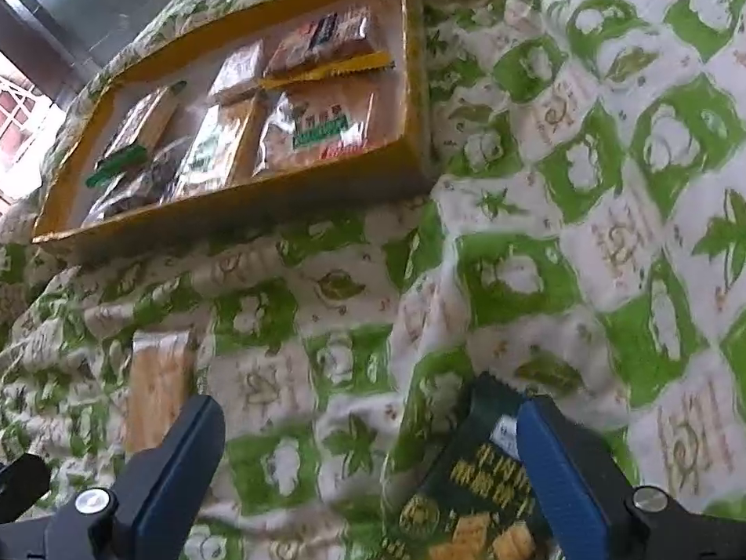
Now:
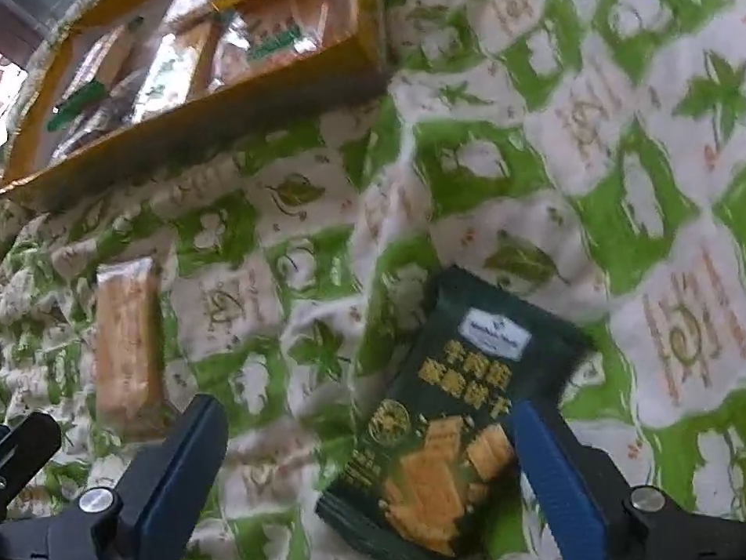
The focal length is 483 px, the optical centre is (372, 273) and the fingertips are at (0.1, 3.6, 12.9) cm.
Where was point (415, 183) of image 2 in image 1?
[456, 295]
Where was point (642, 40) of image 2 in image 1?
[671, 175]
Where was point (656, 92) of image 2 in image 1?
[679, 230]
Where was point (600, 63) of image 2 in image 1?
[636, 190]
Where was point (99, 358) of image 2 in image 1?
[130, 424]
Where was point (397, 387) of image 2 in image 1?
[428, 484]
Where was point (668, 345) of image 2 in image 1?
[672, 456]
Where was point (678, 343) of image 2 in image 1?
[680, 455]
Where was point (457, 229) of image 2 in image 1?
[492, 340]
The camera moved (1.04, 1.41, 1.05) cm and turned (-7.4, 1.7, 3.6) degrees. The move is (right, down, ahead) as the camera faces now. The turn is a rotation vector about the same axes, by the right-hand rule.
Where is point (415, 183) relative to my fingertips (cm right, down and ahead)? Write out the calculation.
Same point in image 1: (456, 295)
Lens distortion: small
Without the rotation = (456, 295) rotated by (7.4, -1.7, -3.6) degrees = (441, 228)
Parallax in y = 228 - 183 = 45 px
Pixels from centre = 228 - 273 = -45 px
Depth = (focal length * move down - pixels from centre * move ahead) / parallax = (483 * 1.41 - (-45) * 1.05) / 45 = (681.03 - (-47.25)) / 45 = 728.28 / 45 = 16.2 cm
Right of the camera = (x - centre x) * depth / focal length = (415 - 372) * 16.2 / 483 = 1.4 cm
Down from the camera = (y - centre y) * depth / focal length = (183 - 273) * 16.2 / 483 = -3.0 cm
Offset = (right, down, depth) - fingertips = (1.4, -3.0, 16.2) - (0.1, 3.6, 12.9) = (1.3, -6.6, 3.3) cm
Between the fingers? no
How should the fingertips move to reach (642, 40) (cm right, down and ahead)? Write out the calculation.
Same point in image 1: (671, 175)
Lens distortion: too large to triangulate
Depth by eye ~ 12.1 cm
Right of the camera ~ 8.5 cm
Down from the camera ~ -7.3 cm
Offset = (right, down, depth) - fingertips = (8.5, -7.3, 12.1) - (0.1, 3.6, 12.9) = (8.4, -10.9, -0.8) cm
Between the fingers? no
